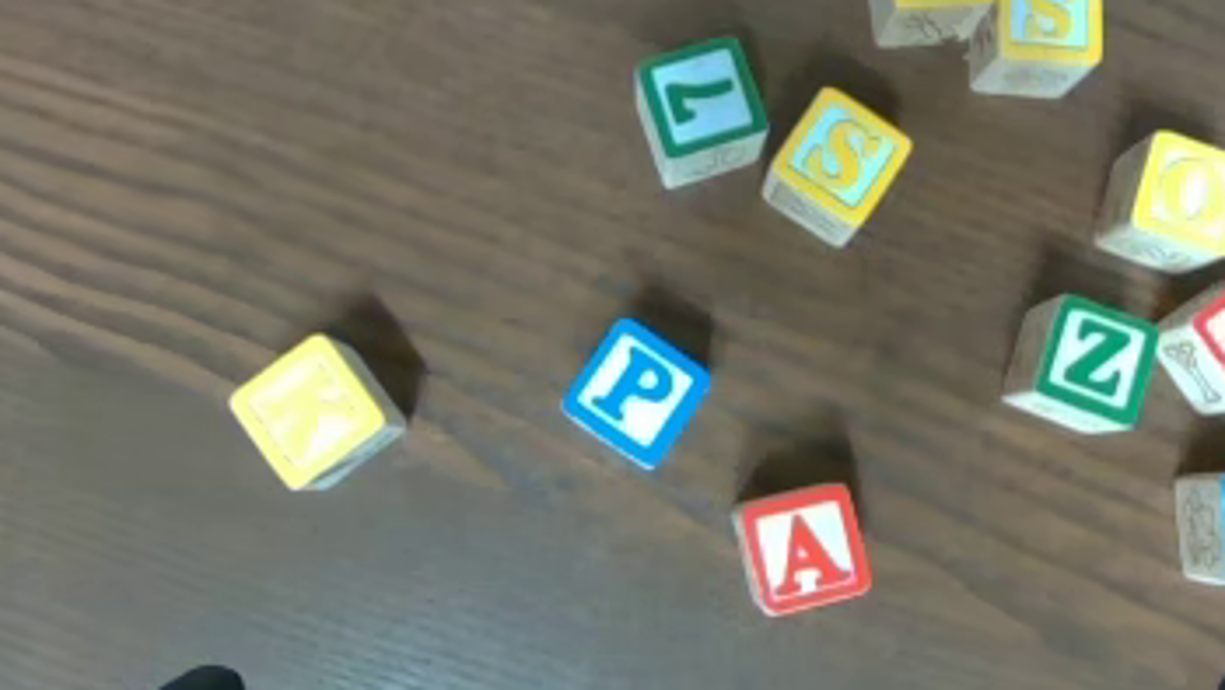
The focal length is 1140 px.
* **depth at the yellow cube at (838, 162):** 31 centimeters
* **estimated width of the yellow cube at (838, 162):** 3 centimeters
